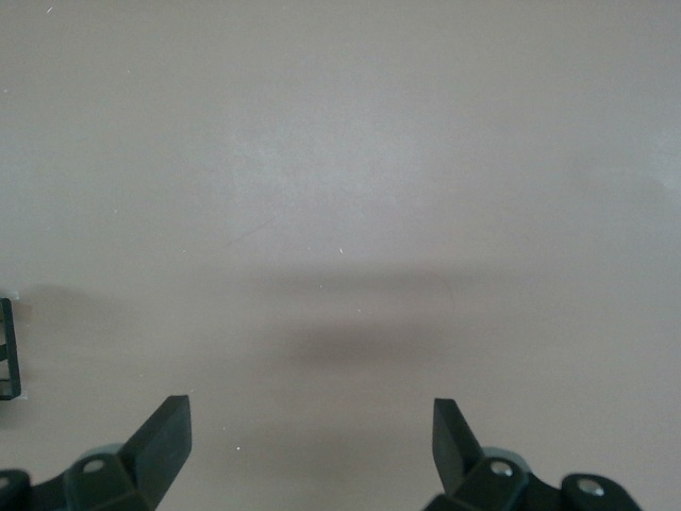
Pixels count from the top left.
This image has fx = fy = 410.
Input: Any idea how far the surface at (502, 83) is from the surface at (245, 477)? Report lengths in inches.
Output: 23.8 inches
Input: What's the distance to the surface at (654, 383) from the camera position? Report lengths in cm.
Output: 53.9 centimetres
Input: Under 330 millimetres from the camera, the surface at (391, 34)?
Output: No
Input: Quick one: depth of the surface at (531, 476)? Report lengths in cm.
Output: 10.6 centimetres
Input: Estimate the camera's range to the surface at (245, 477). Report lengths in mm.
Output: 551 millimetres
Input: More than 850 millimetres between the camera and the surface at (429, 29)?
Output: No
